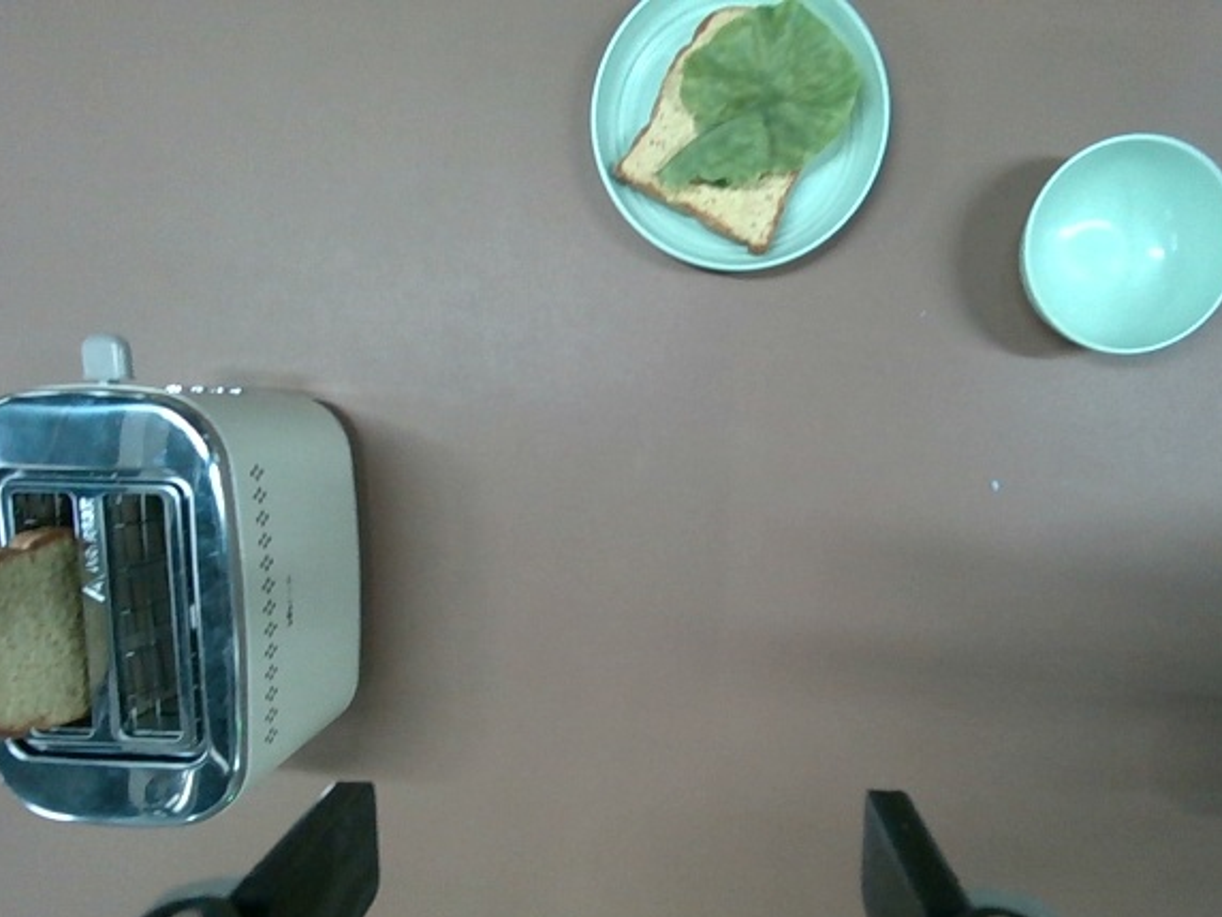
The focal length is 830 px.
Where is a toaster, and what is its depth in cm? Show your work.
Pixel: (208, 503)
Endpoints: (167, 388), (179, 821)
Size in pixels = √((179 - 167)² + (821 - 388)²) = 433 px
Real size ≈ 25.2 cm
Distance from the camera = focal length · real size / size in pixels = 830 · 25.2 / 433 = 48.3 cm
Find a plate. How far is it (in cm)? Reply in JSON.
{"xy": [654, 33], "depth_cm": 55.7}
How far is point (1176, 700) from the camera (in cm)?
61.2
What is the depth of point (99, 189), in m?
0.600
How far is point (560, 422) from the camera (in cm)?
60.7
